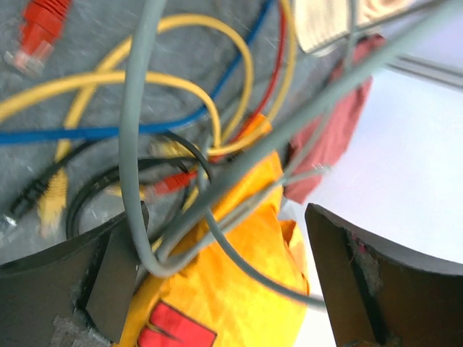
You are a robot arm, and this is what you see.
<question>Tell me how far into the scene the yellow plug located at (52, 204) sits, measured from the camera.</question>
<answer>18.5 cm.</answer>
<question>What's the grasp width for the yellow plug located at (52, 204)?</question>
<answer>1.7 cm.</answer>
